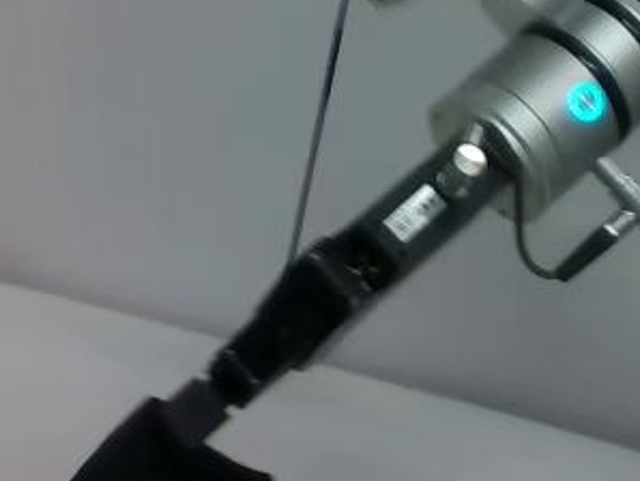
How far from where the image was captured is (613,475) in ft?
2.34

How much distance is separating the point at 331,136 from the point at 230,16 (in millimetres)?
91

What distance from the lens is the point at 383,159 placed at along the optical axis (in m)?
0.76

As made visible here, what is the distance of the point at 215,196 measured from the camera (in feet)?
2.57

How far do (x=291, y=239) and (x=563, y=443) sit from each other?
0.20 meters

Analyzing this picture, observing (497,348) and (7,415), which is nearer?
(7,415)

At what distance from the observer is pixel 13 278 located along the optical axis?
820 millimetres

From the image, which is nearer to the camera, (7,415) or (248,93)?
(7,415)

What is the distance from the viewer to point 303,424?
2.269 feet

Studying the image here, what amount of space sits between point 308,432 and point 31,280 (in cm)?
23.0

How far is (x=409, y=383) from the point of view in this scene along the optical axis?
0.79m

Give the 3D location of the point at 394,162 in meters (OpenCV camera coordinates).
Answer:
(0.043, -0.046, 0.759)

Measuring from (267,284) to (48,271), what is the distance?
0.448 ft

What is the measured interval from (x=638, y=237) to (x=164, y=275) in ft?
0.93

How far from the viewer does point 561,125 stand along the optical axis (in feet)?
1.52

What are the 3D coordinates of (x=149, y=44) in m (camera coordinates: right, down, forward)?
(-0.100, -0.116, 0.771)

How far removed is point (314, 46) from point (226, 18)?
54mm

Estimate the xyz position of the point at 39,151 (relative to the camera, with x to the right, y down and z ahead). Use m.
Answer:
(-0.168, -0.054, 0.800)

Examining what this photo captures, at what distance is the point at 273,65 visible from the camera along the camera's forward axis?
0.76m

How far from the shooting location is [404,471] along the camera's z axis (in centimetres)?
65.8
